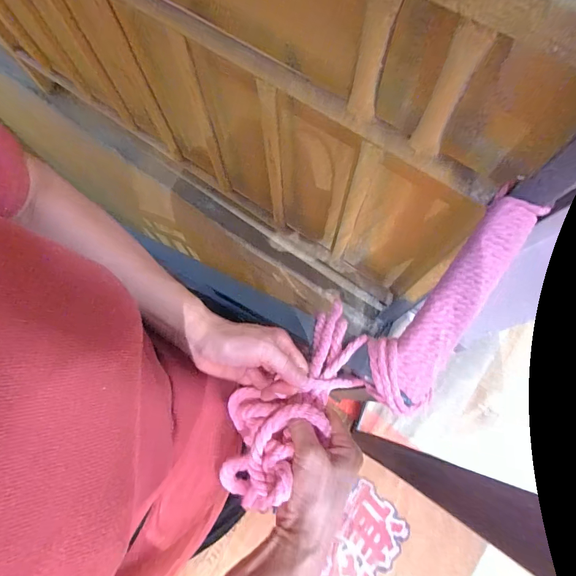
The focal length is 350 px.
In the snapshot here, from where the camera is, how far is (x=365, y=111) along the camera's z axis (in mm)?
485

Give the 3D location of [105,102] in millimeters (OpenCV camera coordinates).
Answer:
(-594, -604, 1149)

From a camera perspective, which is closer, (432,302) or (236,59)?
(432,302)

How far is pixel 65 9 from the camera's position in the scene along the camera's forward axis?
82.6 centimetres

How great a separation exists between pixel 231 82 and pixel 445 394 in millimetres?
1002

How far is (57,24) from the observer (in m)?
0.914

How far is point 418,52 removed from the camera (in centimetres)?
45.8

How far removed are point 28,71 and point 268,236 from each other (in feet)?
3.688

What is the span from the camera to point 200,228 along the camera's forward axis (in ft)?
4.255

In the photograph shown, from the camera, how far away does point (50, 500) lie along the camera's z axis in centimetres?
16.7

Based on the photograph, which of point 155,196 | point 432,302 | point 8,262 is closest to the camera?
point 8,262

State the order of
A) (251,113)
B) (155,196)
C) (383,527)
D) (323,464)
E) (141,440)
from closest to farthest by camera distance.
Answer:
(141,440)
(323,464)
(251,113)
(383,527)
(155,196)

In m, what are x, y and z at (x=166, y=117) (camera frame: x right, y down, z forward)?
(-0.341, -0.479, 0.990)

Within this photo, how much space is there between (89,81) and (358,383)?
1236 millimetres

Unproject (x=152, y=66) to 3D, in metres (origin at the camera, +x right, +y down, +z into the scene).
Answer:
(-0.310, -0.509, 0.811)

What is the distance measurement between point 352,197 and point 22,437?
613 millimetres

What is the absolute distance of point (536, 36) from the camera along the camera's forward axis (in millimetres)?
290

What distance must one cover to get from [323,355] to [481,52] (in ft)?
1.111

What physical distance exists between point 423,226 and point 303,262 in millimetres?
518

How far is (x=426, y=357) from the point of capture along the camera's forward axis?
14.80 inches

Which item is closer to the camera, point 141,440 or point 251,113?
point 141,440

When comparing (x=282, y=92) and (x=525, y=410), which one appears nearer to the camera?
(x=282, y=92)

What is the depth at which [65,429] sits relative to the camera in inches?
7.16
